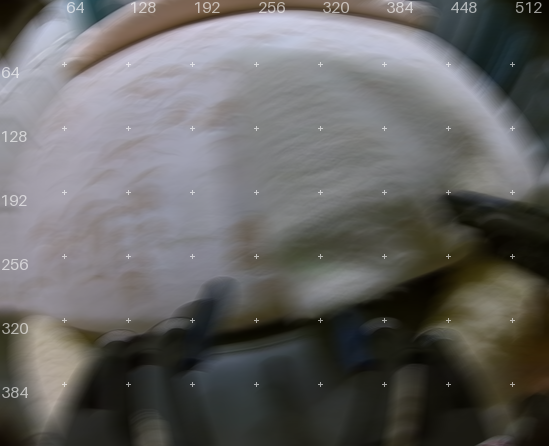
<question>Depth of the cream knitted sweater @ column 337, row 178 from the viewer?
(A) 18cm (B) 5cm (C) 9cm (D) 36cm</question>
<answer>C</answer>
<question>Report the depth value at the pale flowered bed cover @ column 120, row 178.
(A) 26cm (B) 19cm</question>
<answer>B</answer>
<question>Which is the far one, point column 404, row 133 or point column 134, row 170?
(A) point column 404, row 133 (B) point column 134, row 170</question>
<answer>B</answer>
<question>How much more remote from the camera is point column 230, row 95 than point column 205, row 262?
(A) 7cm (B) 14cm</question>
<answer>A</answer>
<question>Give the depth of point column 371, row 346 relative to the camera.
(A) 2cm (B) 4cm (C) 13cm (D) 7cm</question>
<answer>D</answer>
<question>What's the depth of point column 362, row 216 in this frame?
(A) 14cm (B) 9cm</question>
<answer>B</answer>
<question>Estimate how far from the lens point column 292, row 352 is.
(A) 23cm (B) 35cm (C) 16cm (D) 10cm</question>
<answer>C</answer>
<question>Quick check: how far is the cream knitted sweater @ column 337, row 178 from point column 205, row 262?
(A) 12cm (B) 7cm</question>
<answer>A</answer>
